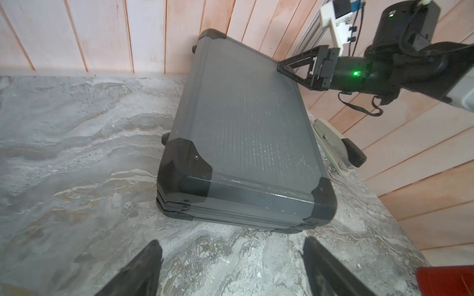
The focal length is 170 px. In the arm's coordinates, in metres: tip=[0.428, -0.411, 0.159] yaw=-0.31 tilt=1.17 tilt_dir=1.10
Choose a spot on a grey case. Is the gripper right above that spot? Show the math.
Grey case: pixel (242, 173)
Spot straight below the gripper: (192, 268)
Offset right in the image ≈ 0.023 m
Offset up in the image ≈ 0.068 m
Image right, in the arm's axes = (cos(yaw), sin(yaw)) = (cos(-0.31), sin(-0.31)) = (0.952, -0.305)
Image up, in the arm's axes = (-sin(yaw), cos(yaw)) = (0.305, 0.952)
Move = offset right × image right + offset up × image up = 0.023 × (0.952, -0.305) + 0.068 × (0.305, 0.952) = (0.043, 0.058) m
Target = tip + move = (0.428, -0.411) + (0.043, 0.058) = (0.471, -0.353) m
Distance to move = √(0.043² + 0.058²) = 0.072 m
Lined up (within 0.02 m)? 0.072 ≥ 0.02, so no
